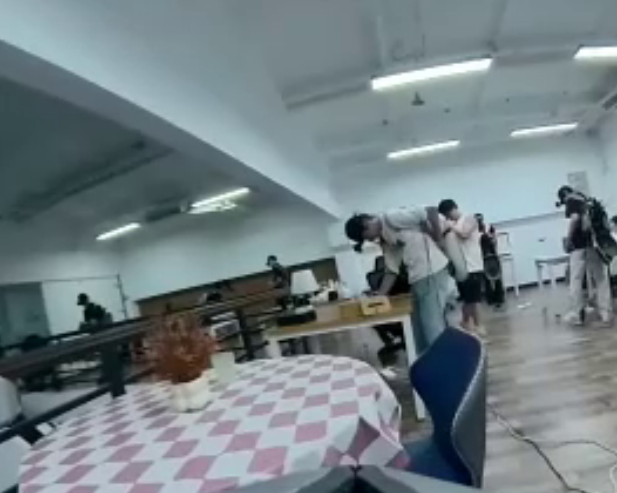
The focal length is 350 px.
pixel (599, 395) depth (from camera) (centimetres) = 161
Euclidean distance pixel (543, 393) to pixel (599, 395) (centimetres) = 38
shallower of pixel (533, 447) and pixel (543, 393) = pixel (533, 447)
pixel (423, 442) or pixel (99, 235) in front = pixel (423, 442)
